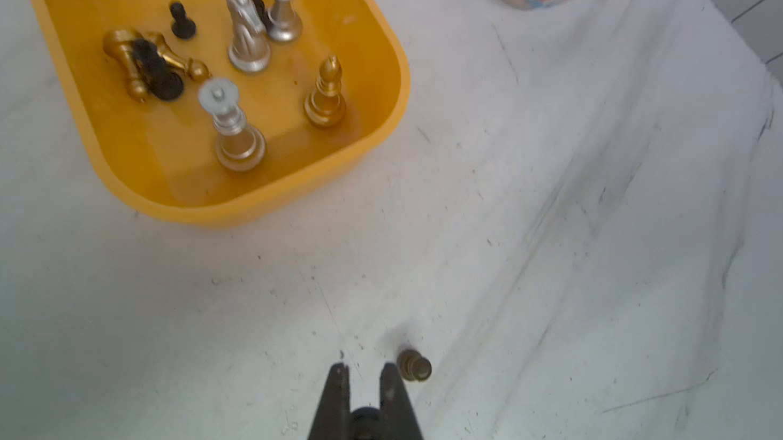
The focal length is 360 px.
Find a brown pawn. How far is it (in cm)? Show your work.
Pixel: (325, 102)
Endpoints: (320, 65), (327, 127)
Apparent span = sqrt((327 - 320)^2 + (127 - 65)^2) = 62 px
Real span: about 4.1 cm
Distance from the camera = focal length * real span / apparent span = 360 * 4.1 / 62 = 23.8 cm
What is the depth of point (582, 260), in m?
0.25
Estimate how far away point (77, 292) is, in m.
0.19
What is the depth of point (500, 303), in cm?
23.0
